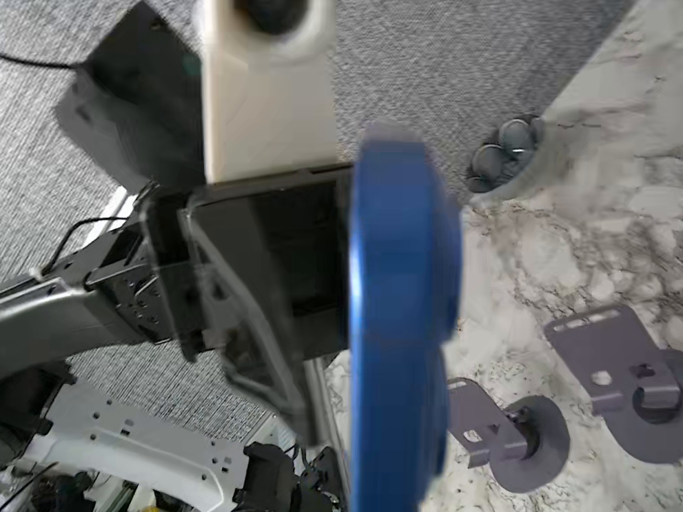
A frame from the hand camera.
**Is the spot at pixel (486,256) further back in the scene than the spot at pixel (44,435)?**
yes

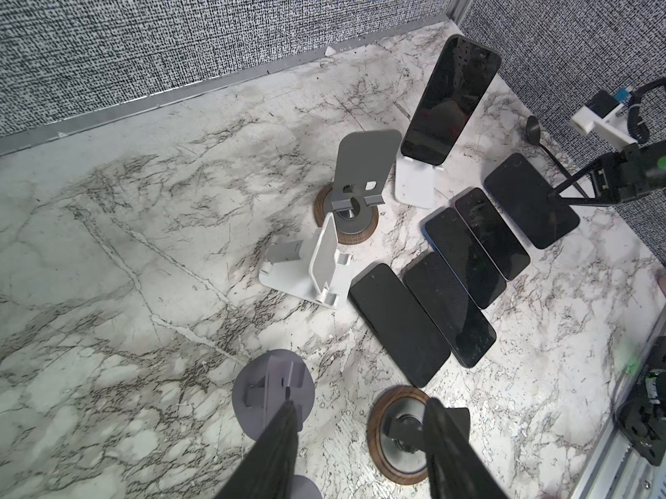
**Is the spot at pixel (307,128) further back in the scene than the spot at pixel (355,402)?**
yes

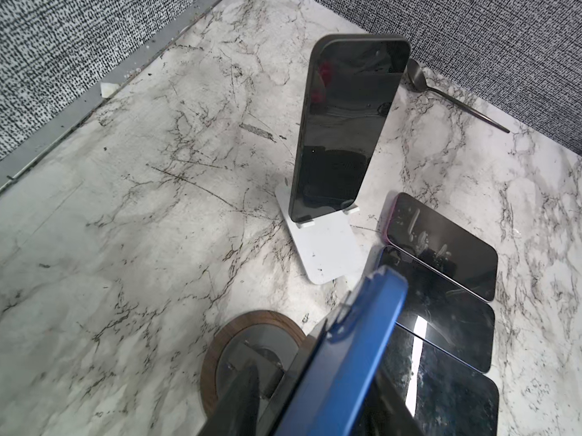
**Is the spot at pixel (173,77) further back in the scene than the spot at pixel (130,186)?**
yes

